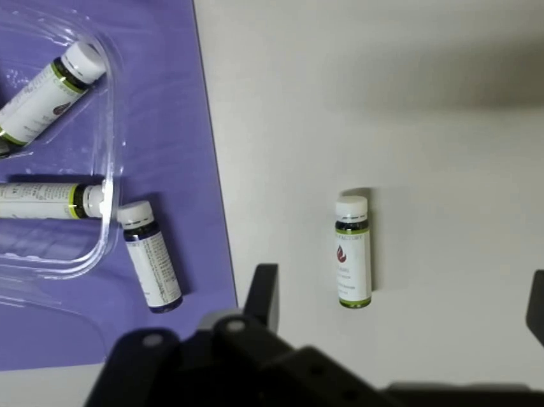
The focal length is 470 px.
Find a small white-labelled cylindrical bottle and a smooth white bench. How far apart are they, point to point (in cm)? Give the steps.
Small white-labelled cylindrical bottle: pixel (354, 254), depth ≈ 31.9 cm
Smooth white bench: pixel (514, 210), depth ≈ 33.4 cm
Gap in the image plane ≈ 12.0 cm
Depth gap = 33.4 - 31.9 = 1.5 cm
Straight-line distance = √(gap in the image plane² + depth gap²) = √(12.0² + 1.5²) = 12.1 cm
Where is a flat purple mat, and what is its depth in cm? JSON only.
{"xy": [170, 114], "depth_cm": 31.0}
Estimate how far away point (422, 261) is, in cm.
34.6
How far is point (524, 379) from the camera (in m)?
0.380
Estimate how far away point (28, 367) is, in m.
0.368
